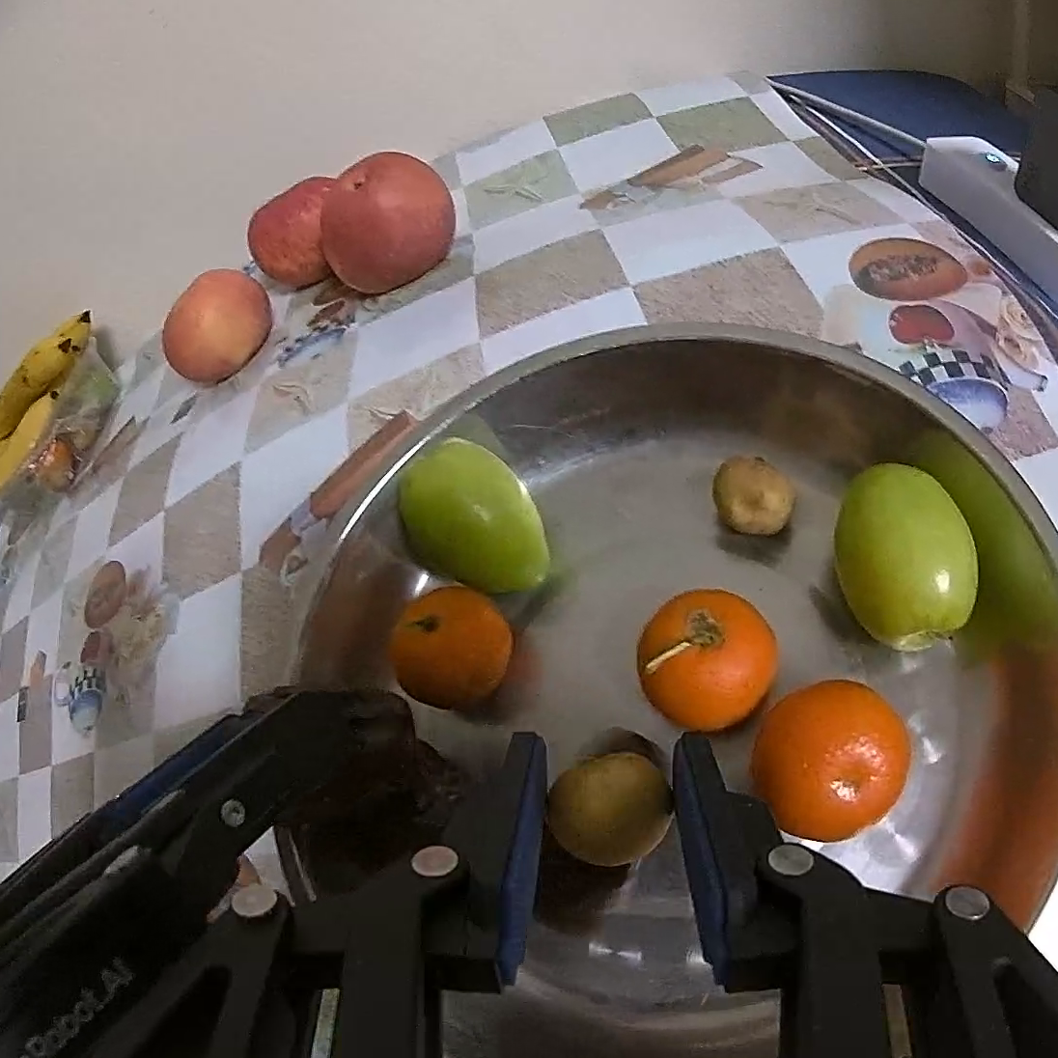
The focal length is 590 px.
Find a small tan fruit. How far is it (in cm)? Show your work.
Position in the image: (751, 495)
Edge pixels: (713, 485), (792, 505)
Apparent size = √((792 − 713)² + (505 − 485)²) = 81 px
Physical size ≈ 2.4 cm
Distance from the camera = focal length × physical size ÷ apparent size = 590 × 2.4 ÷ 81 = 17.5 cm
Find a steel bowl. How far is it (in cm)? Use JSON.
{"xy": [617, 1044], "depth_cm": 12.5}
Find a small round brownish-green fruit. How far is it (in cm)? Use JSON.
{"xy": [606, 809], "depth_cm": 11.7}
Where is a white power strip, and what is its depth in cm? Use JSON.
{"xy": [966, 173], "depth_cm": 18.9}
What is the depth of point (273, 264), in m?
0.282
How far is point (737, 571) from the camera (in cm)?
17.5
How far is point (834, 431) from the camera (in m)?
0.168
